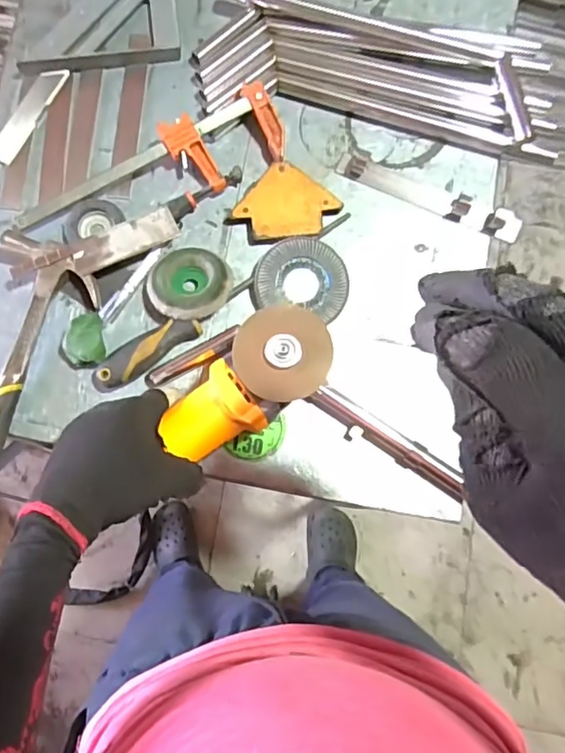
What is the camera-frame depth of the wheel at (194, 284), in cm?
56.7
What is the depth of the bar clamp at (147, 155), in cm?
58.7
